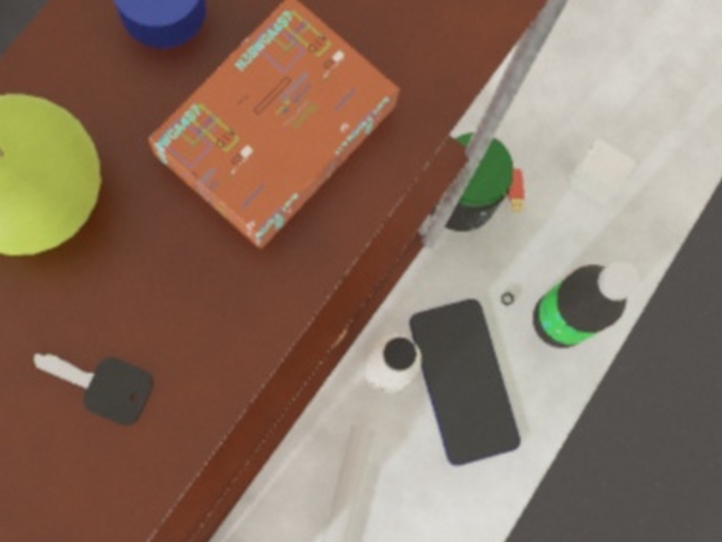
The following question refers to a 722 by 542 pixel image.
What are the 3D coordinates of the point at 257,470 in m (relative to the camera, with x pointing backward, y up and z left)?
(-1.174, -0.192, 0.100)

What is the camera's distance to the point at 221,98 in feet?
1.81

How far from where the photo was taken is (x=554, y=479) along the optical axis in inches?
73.37

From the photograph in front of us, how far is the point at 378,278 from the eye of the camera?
35.10 inches

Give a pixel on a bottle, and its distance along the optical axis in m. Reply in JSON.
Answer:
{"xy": [585, 303], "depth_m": 1.058}

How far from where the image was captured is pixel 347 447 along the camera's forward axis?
3.842 ft

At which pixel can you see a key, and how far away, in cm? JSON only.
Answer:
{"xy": [106, 387], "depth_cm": 55.0}

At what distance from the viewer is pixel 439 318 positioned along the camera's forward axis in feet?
3.97

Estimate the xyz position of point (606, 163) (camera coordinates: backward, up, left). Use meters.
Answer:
(-1.198, 0.106, -0.242)

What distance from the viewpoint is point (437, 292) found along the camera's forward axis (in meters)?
1.22

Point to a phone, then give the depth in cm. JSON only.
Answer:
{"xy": [464, 382], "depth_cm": 120.0}

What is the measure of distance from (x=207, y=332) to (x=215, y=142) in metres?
0.09

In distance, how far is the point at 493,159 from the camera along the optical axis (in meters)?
1.13

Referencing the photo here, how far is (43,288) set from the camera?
0.56m
